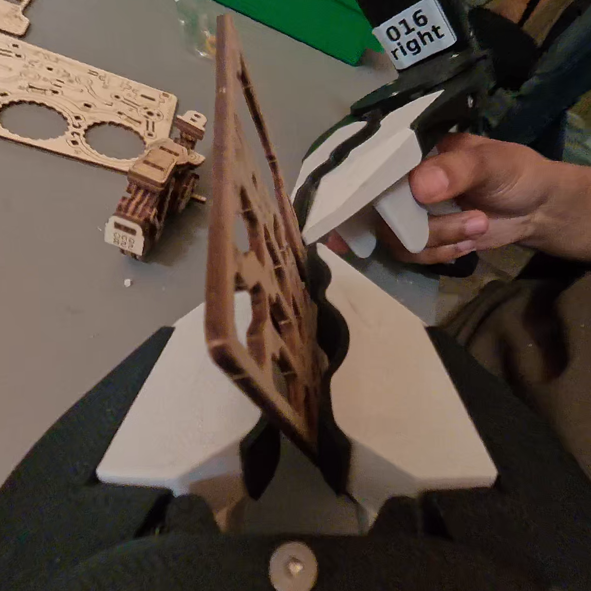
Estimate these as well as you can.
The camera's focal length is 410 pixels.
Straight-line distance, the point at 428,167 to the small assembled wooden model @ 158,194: 12.4 cm.
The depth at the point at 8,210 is 19.4 cm.
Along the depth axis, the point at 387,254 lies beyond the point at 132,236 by 11.8 cm.
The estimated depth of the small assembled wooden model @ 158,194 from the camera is 18.6 cm.
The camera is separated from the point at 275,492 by 17.2 cm.
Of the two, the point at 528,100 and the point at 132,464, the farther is the point at 528,100.
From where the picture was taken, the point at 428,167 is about 18.8 cm away.
